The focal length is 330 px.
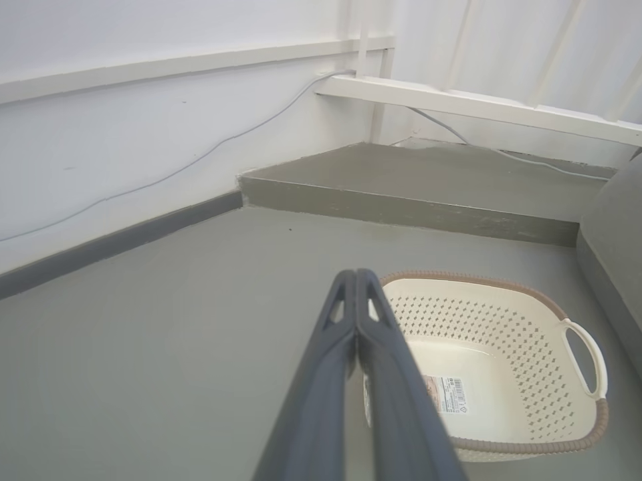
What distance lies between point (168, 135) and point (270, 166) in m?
0.248

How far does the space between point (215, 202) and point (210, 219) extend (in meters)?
0.043

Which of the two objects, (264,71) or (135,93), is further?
(264,71)

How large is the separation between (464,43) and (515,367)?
0.666 metres

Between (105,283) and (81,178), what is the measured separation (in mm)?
198

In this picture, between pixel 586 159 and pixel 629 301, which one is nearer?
pixel 629 301

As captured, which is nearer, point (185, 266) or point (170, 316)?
point (170, 316)

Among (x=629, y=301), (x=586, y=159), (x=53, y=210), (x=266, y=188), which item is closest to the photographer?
(x=629, y=301)

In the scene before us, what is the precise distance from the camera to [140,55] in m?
0.537

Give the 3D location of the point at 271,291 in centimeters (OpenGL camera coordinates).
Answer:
(-9.5, -10.1, -65.0)

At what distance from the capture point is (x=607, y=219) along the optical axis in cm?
56.9

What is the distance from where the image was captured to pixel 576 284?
68.1 centimetres

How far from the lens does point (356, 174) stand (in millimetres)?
830

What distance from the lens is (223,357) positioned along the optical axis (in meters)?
0.547

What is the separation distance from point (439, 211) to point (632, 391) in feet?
1.712

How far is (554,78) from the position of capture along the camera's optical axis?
2.930ft

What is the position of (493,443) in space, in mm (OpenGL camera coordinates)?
(184, -220, -314)

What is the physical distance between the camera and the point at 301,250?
2.418ft

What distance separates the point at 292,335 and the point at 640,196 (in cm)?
67.4

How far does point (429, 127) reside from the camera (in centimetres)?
101.8

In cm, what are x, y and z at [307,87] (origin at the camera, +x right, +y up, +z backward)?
(-2.6, 34.3, -74.5)

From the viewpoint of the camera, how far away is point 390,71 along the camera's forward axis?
0.868 m

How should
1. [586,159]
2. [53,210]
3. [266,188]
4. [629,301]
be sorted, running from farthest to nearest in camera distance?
[586,159] > [266,188] > [53,210] > [629,301]
